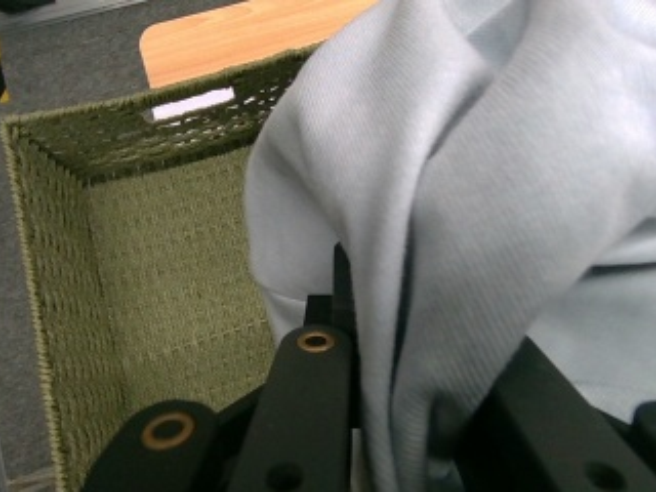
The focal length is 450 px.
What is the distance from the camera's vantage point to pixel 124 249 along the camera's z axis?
0.428 meters

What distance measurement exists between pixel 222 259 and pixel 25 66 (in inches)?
44.63

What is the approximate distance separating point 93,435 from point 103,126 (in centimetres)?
24.4

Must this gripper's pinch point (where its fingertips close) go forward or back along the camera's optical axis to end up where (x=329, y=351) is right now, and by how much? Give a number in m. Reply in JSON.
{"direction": "back", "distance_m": 0.040}

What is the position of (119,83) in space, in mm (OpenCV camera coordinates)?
(-547, -429, 1174)

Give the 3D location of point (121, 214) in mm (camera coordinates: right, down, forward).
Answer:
(-200, -31, 434)

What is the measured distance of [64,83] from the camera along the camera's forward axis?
1.171 meters

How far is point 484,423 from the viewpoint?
6.6cm

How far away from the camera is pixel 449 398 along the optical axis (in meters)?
0.069

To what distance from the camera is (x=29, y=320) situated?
3.512ft

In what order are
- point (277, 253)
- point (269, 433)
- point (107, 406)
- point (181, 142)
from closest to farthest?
point (269, 433) → point (277, 253) → point (107, 406) → point (181, 142)

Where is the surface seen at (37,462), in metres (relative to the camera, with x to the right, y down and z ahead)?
(-0.666, 0.497, 1.026)

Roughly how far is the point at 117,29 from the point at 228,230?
106.7 centimetres

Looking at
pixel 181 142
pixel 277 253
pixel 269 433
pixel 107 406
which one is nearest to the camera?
pixel 269 433

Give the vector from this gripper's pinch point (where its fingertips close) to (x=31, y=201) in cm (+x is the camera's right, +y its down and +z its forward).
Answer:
(-23.5, -4.1, 22.4)

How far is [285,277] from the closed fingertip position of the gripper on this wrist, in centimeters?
3.4

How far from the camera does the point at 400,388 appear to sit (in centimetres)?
7.3

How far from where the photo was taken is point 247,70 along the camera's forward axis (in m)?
0.351

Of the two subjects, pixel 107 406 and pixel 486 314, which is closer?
pixel 486 314

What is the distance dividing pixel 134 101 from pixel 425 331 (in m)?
0.351

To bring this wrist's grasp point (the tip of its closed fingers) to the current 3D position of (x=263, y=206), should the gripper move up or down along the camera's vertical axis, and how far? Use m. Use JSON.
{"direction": "up", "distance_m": 0.020}

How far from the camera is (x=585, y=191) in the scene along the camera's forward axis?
6.4 cm

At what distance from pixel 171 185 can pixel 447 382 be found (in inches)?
16.46

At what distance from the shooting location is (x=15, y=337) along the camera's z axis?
1.070 meters

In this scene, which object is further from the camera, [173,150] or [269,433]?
[173,150]

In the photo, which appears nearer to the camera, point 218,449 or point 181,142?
point 218,449

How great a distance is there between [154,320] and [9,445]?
36.45 inches
